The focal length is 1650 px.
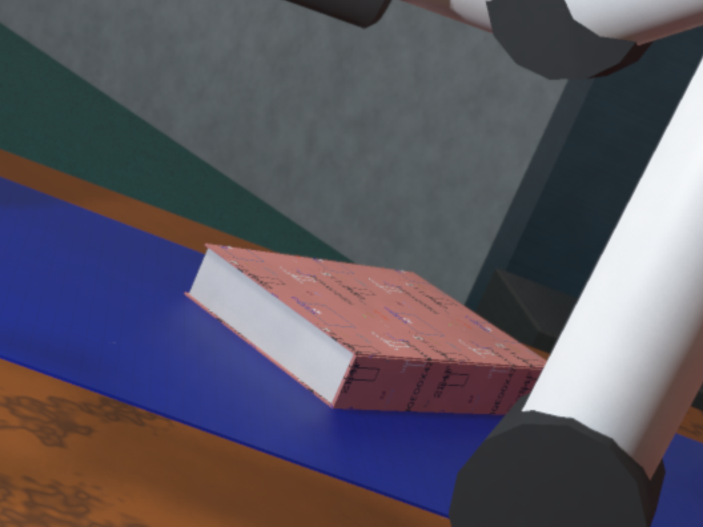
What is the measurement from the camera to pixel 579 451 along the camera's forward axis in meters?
0.487

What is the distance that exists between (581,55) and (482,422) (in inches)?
13.72

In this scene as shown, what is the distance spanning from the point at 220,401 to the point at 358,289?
18.5 centimetres

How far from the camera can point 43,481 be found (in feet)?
2.000

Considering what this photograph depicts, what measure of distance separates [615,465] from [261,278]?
0.403 m

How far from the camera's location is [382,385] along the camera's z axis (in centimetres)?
83.5

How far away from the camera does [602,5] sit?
0.569 metres

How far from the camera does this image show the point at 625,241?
49.3 cm

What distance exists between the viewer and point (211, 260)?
0.882 metres

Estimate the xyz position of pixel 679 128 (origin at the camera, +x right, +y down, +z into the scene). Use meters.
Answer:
(0.097, -0.040, 0.486)

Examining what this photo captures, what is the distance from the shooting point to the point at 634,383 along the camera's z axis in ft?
1.608

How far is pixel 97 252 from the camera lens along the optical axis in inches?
35.31

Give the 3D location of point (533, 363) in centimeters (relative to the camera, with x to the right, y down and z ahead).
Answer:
(10.2, 5.7, 93.2)

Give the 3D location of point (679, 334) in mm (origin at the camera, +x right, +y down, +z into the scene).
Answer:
(96, 21, 486)

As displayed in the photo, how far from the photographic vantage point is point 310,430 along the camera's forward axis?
773 mm
